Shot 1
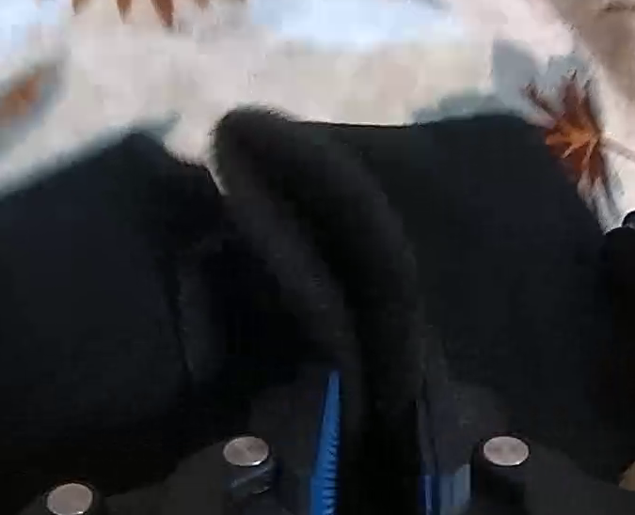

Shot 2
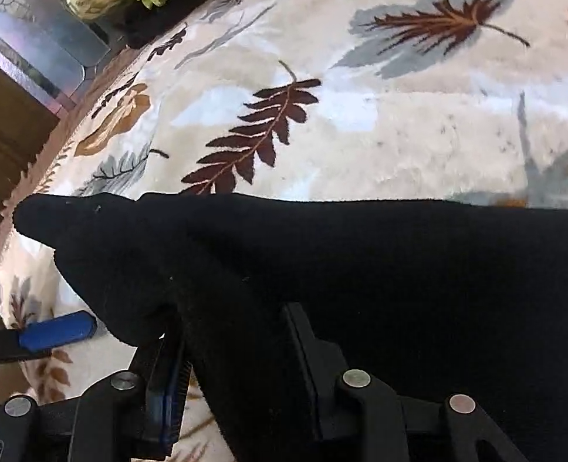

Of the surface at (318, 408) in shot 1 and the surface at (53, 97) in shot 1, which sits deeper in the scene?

surface at (53, 97) in shot 1

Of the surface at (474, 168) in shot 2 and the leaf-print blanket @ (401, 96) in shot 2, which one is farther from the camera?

leaf-print blanket @ (401, 96) in shot 2

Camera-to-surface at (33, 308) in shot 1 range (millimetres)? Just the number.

140

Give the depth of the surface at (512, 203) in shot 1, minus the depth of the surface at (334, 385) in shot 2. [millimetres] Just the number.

106

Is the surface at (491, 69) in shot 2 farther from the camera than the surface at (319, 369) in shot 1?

yes

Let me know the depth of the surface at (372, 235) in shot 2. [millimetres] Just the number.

137

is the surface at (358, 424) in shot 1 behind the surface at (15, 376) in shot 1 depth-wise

no

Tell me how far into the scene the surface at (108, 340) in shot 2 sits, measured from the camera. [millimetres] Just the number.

208

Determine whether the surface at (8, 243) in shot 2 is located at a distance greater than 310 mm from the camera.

yes

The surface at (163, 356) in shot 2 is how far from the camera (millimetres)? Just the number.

91

